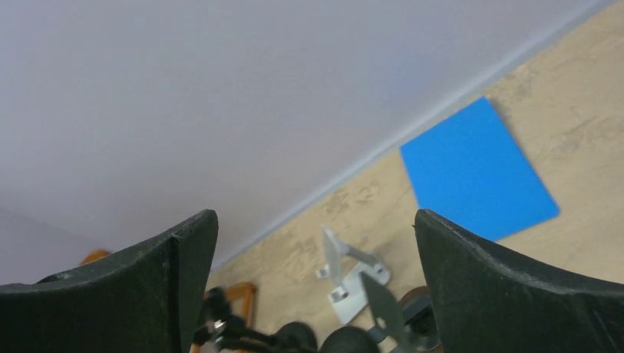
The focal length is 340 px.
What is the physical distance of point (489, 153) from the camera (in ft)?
1.554

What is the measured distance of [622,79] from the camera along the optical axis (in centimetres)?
40.3

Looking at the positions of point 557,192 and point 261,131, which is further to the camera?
point 261,131

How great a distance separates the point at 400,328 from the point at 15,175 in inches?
29.50

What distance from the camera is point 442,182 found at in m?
0.506

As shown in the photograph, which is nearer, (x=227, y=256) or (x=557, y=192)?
(x=557, y=192)

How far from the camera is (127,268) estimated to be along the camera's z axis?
84mm

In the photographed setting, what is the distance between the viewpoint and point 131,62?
51.4 cm

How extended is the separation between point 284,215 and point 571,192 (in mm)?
548

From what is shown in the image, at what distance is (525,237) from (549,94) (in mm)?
216

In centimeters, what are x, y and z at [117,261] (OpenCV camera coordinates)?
(-5.1, 2.2, 8.8)

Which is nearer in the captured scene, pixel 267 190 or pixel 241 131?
pixel 241 131

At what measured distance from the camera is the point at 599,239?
1.113 feet

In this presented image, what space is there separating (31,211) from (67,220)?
0.223ft

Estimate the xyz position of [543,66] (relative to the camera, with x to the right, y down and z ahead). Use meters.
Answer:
(0.346, -0.164, 0.492)

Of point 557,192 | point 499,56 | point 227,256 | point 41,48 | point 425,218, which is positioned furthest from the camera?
point 227,256

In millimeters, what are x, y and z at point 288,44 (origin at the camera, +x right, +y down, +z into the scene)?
(-35, -200, 512)

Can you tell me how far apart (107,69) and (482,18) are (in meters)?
0.578

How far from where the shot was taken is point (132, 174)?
670 mm

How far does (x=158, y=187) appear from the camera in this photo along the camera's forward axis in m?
0.699

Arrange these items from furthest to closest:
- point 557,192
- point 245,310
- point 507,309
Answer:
point 245,310 > point 557,192 > point 507,309

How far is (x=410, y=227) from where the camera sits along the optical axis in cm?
51.9

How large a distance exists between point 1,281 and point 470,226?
2.767 ft
